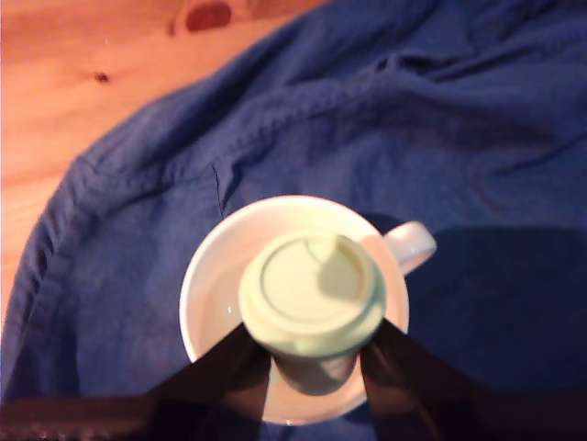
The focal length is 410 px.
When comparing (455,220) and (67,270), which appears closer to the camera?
(67,270)

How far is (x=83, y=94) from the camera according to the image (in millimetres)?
276

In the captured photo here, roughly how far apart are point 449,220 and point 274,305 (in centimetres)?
19.9

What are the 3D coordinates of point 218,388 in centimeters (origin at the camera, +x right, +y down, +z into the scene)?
(-1.5, 3.1, 8.0)

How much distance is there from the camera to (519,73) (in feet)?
0.831

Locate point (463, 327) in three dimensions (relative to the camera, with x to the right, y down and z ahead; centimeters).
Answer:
(9.4, 5.8, 23.5)

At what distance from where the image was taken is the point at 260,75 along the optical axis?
0.262 meters

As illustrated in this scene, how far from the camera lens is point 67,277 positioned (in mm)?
212

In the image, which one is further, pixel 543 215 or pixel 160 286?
pixel 543 215

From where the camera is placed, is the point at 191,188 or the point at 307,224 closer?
the point at 307,224

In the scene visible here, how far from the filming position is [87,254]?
0.725 ft

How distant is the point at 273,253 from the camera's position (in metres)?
0.100

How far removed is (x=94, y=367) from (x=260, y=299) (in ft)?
0.498

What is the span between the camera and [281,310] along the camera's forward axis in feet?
0.294

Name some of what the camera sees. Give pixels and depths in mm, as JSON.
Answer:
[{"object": "pale green tapered coffee capsule", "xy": [312, 292], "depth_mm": 93}]

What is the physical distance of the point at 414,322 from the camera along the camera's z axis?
23.3cm

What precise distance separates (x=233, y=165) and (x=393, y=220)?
102mm

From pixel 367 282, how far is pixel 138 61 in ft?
0.880
